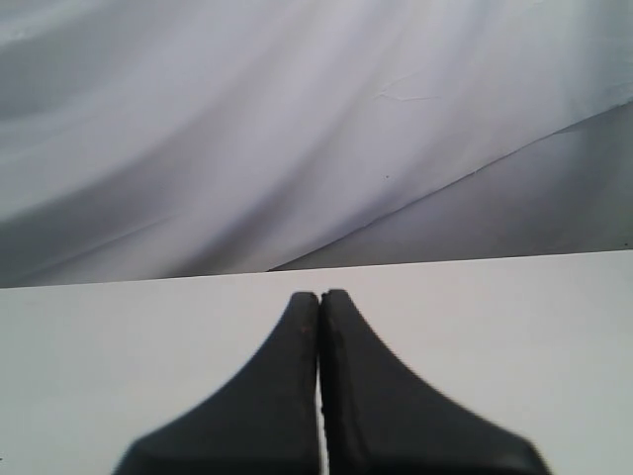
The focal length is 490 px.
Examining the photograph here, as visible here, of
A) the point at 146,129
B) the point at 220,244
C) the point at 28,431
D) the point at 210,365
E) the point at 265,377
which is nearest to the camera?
the point at 265,377

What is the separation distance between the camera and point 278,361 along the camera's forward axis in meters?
0.08

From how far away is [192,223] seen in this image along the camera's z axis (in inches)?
37.72

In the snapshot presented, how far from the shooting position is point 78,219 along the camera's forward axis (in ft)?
3.08

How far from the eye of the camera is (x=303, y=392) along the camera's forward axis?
72mm

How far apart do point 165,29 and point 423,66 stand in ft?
1.54

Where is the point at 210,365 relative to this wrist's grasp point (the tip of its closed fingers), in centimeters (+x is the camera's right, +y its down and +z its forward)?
(-10.9, 12.2, 38.3)

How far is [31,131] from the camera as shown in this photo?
894 mm

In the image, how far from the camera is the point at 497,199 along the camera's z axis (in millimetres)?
1006

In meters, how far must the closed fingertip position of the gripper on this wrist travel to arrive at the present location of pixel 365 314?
0.47

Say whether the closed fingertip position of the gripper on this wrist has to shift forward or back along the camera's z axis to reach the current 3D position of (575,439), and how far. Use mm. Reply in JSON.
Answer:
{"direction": "forward", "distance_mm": 269}

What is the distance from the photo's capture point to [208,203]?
3.113 ft

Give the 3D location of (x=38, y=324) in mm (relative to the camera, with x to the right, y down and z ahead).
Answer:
(-343, 134, 610)

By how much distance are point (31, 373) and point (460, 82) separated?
0.82 m

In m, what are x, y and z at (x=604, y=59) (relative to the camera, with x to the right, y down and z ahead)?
(0.547, -0.293, 0.927)

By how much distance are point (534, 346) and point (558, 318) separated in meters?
0.07

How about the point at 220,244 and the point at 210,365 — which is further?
the point at 220,244

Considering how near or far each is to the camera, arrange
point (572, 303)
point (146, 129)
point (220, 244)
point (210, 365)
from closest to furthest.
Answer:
point (210, 365) < point (572, 303) < point (146, 129) < point (220, 244)

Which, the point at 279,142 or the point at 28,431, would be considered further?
the point at 279,142

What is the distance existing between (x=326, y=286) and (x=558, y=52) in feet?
2.14

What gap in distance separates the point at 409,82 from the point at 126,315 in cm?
63.6

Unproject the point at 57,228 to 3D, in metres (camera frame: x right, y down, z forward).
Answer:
(-0.493, 0.024, 0.944)

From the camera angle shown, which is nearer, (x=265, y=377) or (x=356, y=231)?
(x=265, y=377)

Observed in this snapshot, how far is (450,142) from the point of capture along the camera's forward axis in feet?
3.14

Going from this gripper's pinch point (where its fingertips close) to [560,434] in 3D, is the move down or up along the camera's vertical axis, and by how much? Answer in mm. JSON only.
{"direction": "down", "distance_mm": 144}

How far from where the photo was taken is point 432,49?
0.90 metres

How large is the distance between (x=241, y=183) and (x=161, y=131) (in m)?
0.17
